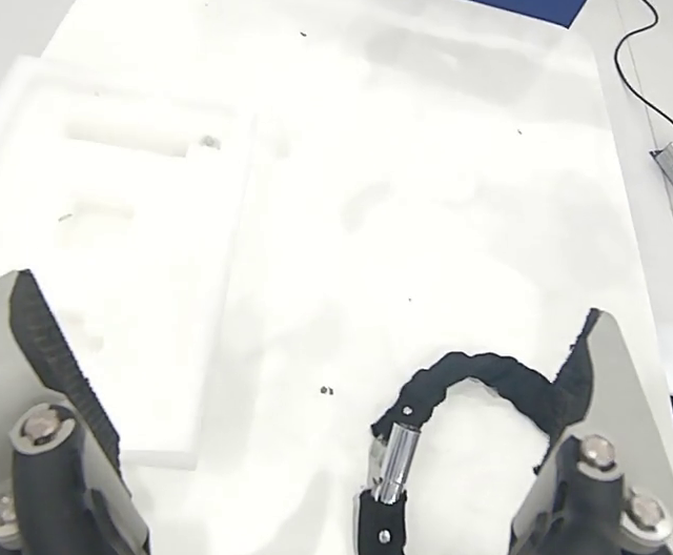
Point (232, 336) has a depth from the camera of 36.7cm.
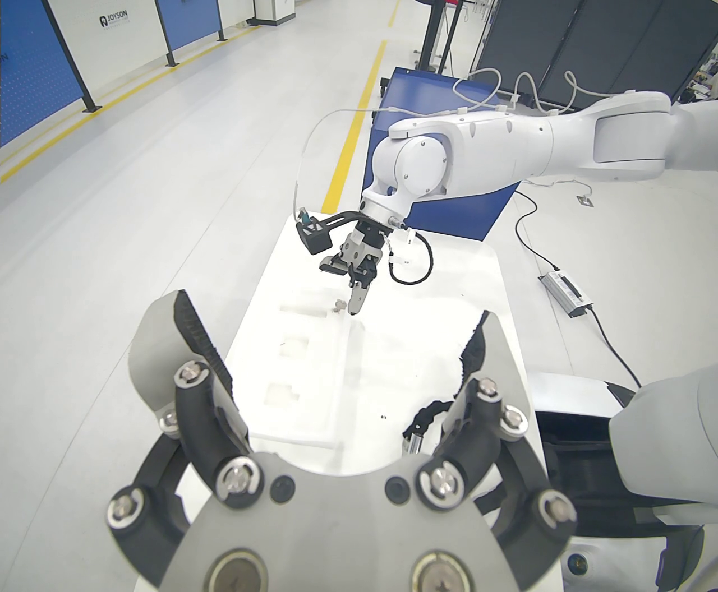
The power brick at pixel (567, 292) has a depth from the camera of 143.1cm.
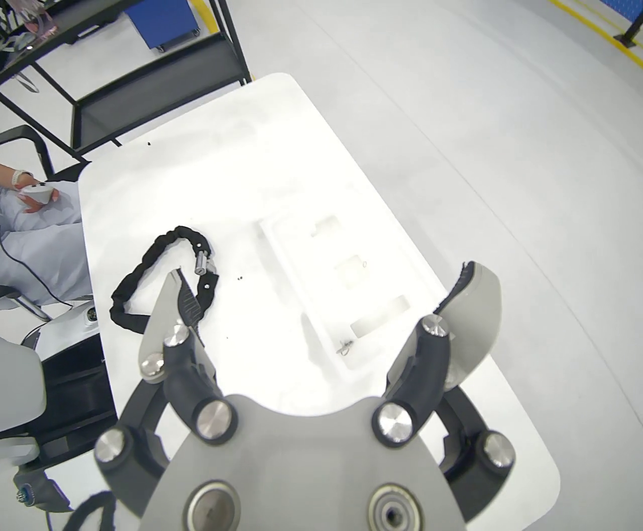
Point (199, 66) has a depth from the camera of 93.7cm.
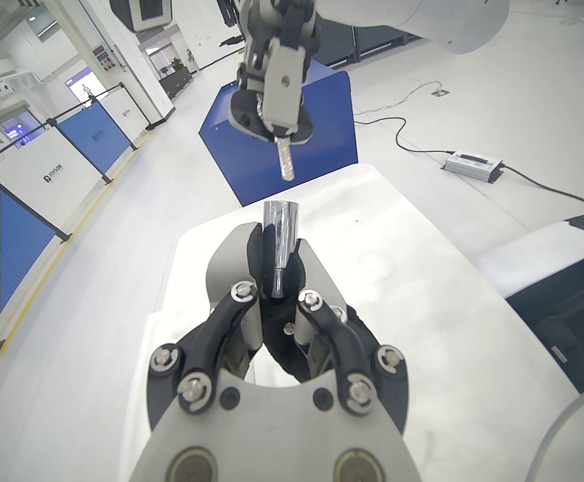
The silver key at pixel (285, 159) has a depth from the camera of 14.6cm.
